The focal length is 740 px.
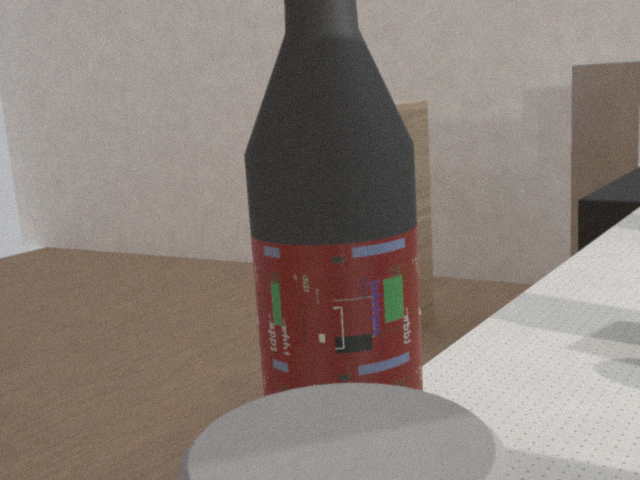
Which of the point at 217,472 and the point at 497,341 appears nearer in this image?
the point at 217,472

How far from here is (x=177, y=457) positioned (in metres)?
1.99

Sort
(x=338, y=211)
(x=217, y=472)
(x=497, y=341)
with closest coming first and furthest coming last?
(x=217, y=472) < (x=338, y=211) < (x=497, y=341)

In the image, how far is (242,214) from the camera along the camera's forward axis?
163.12 inches

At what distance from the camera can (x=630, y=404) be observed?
0.48 m

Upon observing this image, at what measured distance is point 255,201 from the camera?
1.041 ft

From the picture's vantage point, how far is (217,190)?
13.763ft

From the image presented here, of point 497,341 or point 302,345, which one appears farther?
point 497,341

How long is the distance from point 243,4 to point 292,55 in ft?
12.30

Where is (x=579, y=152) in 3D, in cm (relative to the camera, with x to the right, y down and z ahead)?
(96.7, -32.6, 275.7)

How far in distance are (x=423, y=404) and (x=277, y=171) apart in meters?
0.16

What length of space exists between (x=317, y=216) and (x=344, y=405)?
0.14m

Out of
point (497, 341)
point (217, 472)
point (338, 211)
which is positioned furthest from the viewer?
point (497, 341)

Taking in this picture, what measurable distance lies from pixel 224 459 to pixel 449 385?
1.326 feet

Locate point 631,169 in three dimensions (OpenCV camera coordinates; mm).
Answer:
(1122, -254, 2664)

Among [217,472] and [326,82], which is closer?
[217,472]

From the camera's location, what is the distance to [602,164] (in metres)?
2.72

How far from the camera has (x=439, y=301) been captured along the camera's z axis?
127.18 inches

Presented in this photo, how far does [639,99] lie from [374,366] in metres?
2.60

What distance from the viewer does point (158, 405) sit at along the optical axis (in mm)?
2331

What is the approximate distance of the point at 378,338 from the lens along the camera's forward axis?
314 mm

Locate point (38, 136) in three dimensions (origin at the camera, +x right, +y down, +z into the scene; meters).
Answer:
(-1.837, -0.675, 4.827)

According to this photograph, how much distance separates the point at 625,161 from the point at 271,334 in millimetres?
2621
